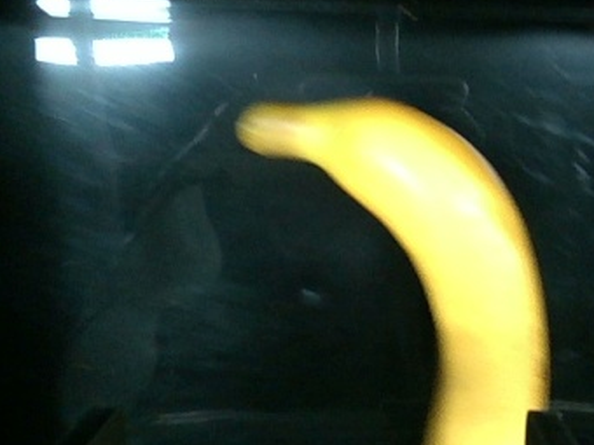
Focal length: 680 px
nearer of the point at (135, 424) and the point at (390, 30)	point at (390, 30)
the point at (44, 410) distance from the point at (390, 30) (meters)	0.202
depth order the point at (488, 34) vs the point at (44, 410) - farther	point at (44, 410)
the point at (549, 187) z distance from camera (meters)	0.238
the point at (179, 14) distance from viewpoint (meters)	0.245
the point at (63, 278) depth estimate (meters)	0.273
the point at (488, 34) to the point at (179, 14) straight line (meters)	0.111
